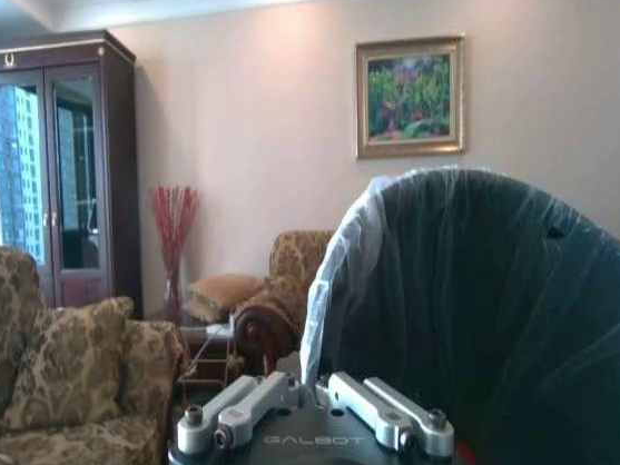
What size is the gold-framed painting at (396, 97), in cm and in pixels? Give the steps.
True size ≈ 76.7 cm
Edges: (357, 98), (464, 96)
Size in pixels = √((464 - 357)² + (98 - 96)²) = 107 px
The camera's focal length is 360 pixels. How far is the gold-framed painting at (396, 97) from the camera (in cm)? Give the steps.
Depth = focal length × true size / size in pixels = 360 × 76.7 / 107 = 258.1 cm
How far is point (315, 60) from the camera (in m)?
2.77
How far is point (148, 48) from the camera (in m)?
2.97
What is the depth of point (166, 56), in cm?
294.8
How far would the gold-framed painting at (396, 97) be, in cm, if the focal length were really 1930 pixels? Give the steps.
Depth = focal length × true size / size in pixels = 1930 × 76.7 / 107 = 1383.5 cm
